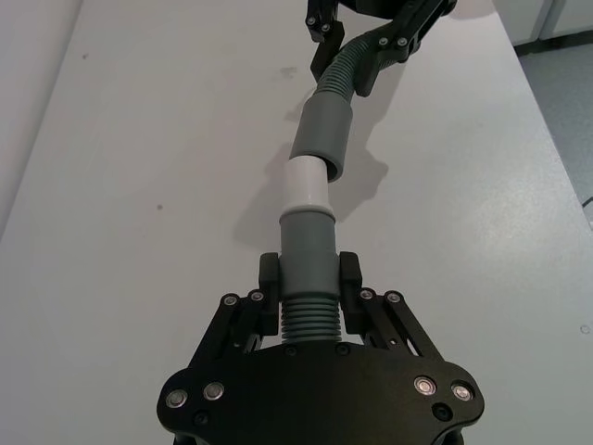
Question: Tell me the distance between the camera and the white inner sleeve seen at <306, 184>.
(A) 6 in
(B) 13 in
Answer: (A)

Question: Tell me the distance between the camera and the point at <283, 392>.
(A) 6 in
(B) 4 in
Answer: (B)

Question: Tell me the distance between the camera and the point at <293, 17>.
(A) 5 in
(B) 18 in
(C) 10 in
Answer: (B)

